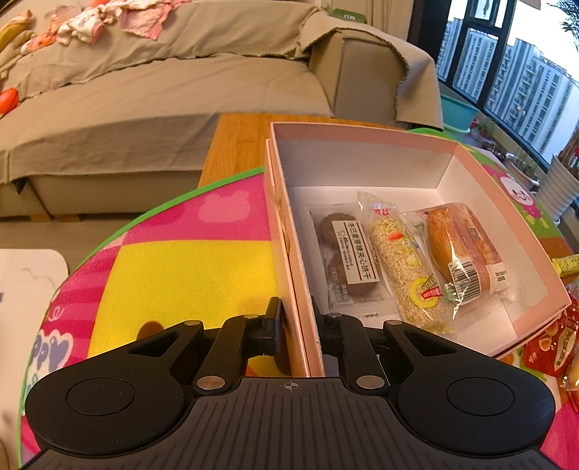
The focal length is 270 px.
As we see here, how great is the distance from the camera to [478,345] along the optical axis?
151 millimetres

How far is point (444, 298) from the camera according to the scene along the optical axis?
16.2 centimetres

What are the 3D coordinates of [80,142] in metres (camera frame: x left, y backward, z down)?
(0.627, -0.590, -0.291)

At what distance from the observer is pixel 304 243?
206mm

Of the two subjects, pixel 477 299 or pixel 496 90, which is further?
pixel 496 90

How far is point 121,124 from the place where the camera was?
1.906 ft

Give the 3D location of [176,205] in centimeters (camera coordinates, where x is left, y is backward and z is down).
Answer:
(10.6, -23.5, -3.2)

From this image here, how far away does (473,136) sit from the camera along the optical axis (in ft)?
6.386

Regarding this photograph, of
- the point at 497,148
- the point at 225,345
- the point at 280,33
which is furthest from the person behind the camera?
the point at 497,148

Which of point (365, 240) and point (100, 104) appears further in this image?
point (100, 104)

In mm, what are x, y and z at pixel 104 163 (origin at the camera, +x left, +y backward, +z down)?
(563, -659, -233)

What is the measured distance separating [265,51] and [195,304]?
1.177 metres

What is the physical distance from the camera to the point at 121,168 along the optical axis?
68.3 centimetres

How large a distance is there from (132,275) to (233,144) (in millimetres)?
207

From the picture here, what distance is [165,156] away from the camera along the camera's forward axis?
2.207 ft

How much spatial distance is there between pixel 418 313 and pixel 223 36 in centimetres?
125.0

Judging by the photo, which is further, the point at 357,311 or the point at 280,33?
the point at 280,33

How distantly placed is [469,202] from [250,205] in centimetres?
21.1

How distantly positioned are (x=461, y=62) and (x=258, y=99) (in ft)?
10.892

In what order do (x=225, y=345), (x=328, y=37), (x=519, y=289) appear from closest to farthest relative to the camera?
(x=225, y=345)
(x=519, y=289)
(x=328, y=37)

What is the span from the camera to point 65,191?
2.359 feet

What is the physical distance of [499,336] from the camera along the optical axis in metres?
0.155

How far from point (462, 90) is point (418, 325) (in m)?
3.609
